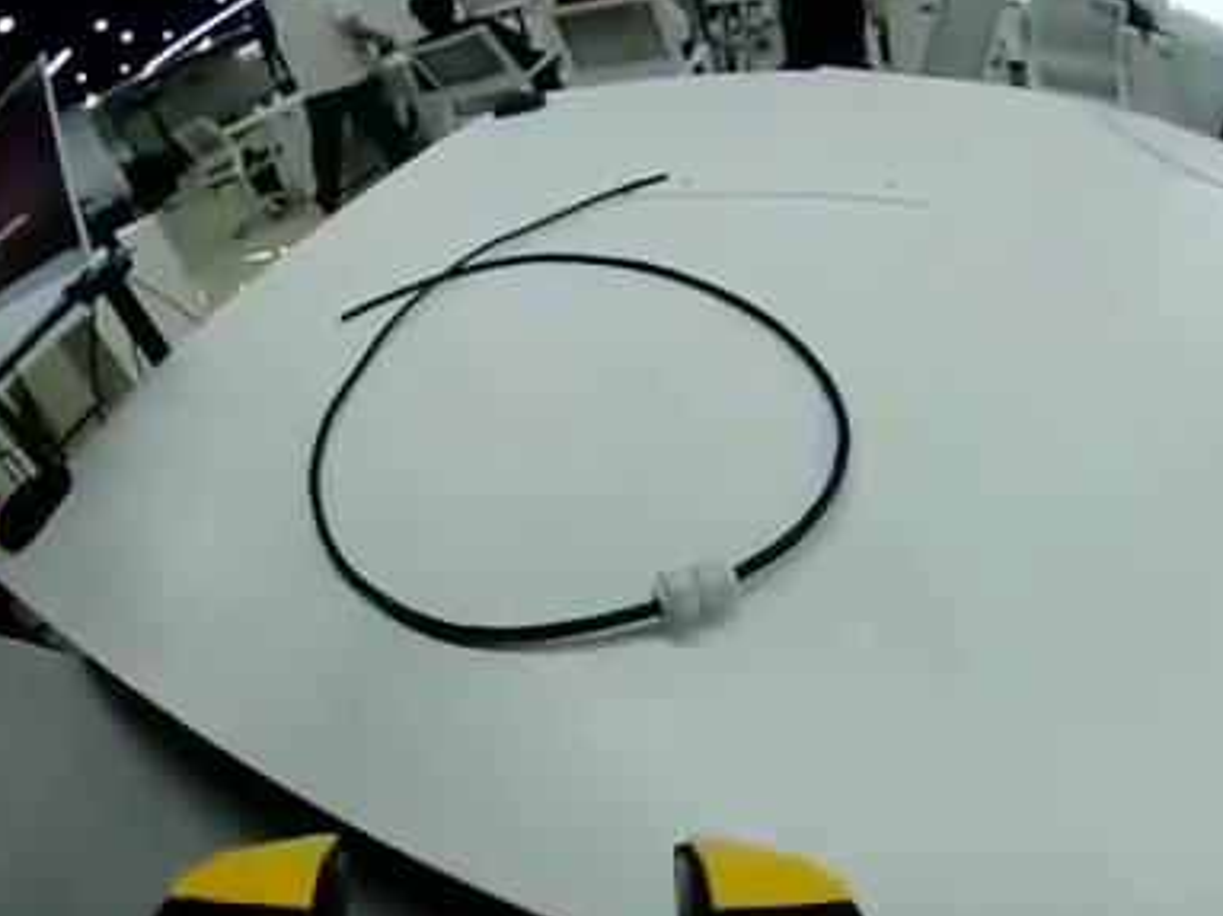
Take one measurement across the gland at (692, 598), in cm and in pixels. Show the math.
True size ≈ 3.3 cm
Edges: (661, 606), (739, 588)
Apparent size = √((739 - 661)² + (606 - 588)²) = 80 px
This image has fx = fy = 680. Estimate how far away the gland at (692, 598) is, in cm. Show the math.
Depth = focal length · true size / apparent size = 680 · 3.3 / 80 = 28.1 cm
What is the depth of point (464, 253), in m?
0.583
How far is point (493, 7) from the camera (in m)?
2.696
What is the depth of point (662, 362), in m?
0.382
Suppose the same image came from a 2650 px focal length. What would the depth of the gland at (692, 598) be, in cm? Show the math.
Depth = focal length · true size / apparent size = 2650 · 3.3 / 80 = 109.3 cm
